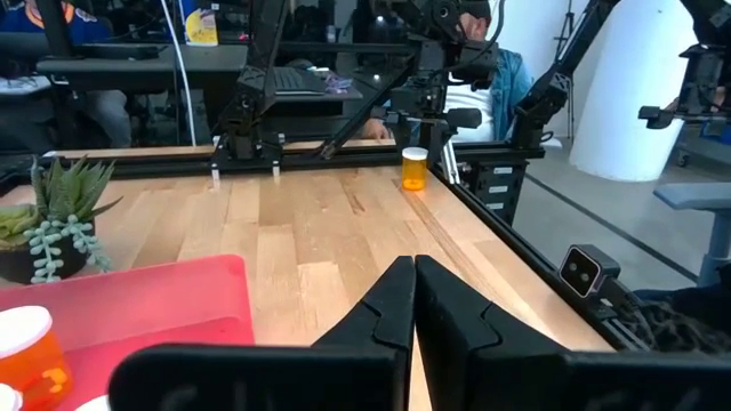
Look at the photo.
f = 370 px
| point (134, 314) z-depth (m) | 0.343 |
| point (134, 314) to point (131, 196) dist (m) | 0.302 |
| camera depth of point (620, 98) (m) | 2.439 |
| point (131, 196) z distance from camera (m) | 0.576 |
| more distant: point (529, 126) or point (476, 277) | point (529, 126) |
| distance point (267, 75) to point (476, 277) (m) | 0.466 |
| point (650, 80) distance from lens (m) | 2.296 |
